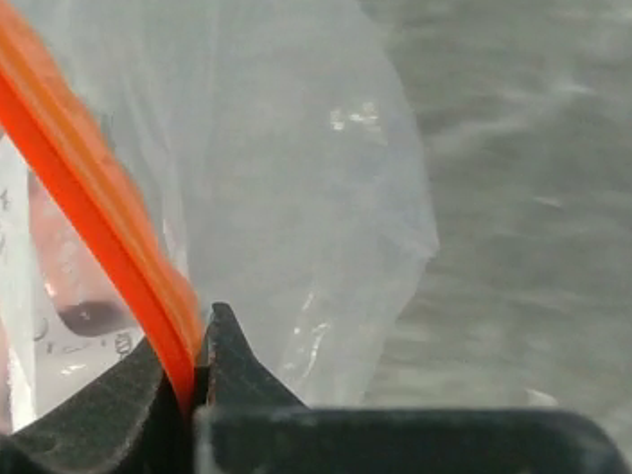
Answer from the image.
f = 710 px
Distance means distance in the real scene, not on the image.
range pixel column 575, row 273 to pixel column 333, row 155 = 0.155 meters.
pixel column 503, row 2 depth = 0.477 meters.
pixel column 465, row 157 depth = 0.442 meters.
